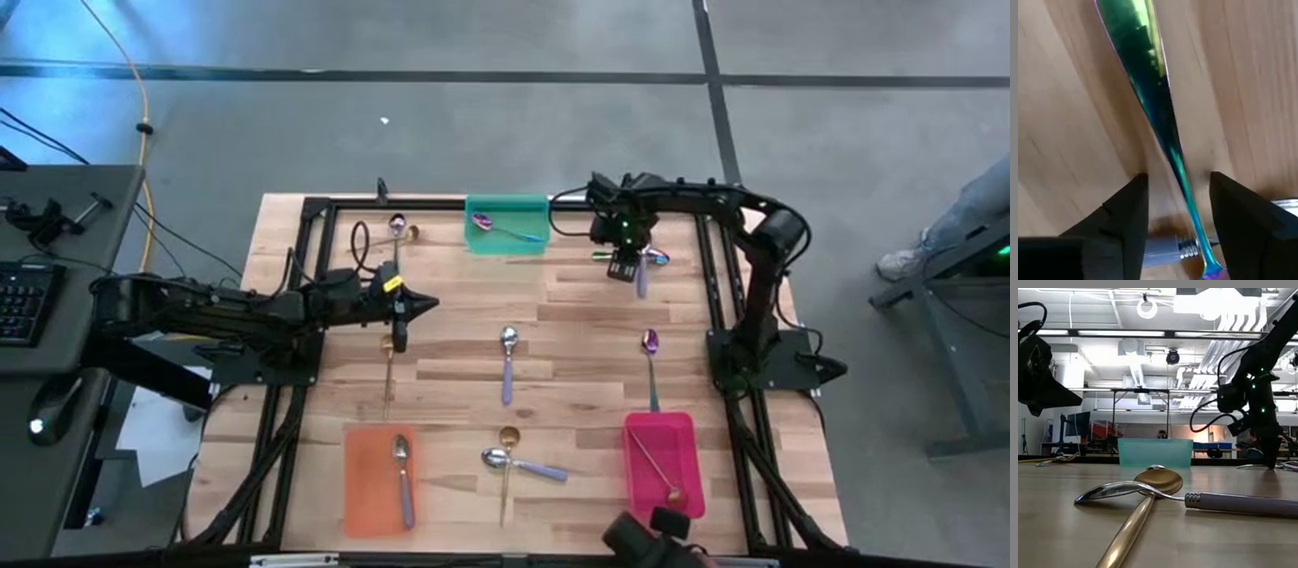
How far do the fingertips need to slide left or right to match up with the iridescent spoon seen at (1153,93)? I need it in cm. A rough figure will do. Answer: It comes to 1 centimeter left.
How much distance separates the camera from the lavender handle seen at (1163,251)? I need it in cm. A rough figure will do. Answer: I'd say 13 centimeters.
How much distance separates the camera from the iridescent spoon seen at (1153,93)? I need it in cm. A rough figure will do. Answer: It's about 9 centimeters away.
Homework: given the wrist camera view, must the robot's hand move up or down to point directly at the iridescent spoon seen at (1153,93)? Answer: Move up in the image.
Vertically, in the gripper's view, how far is the lavender handle seen at (1163,251) from the jaws' center line? I need it in cm. A rough figure will do. Answer: Approximately 4 centimeters down.
